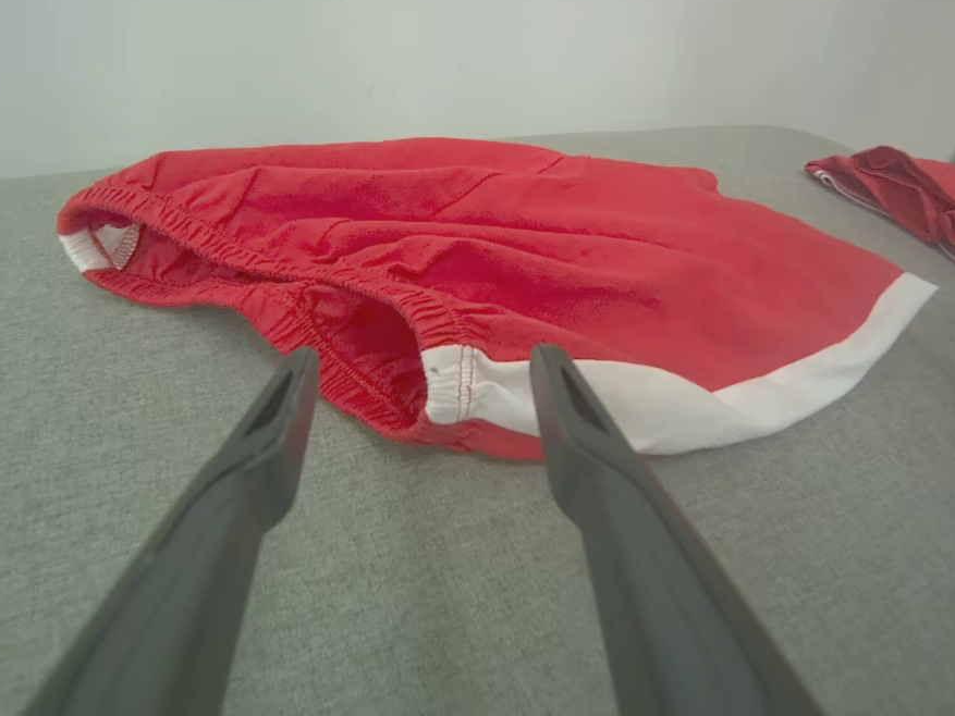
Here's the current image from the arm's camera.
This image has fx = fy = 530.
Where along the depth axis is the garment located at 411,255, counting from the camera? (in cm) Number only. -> 21.1
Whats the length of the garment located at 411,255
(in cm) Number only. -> 36.8
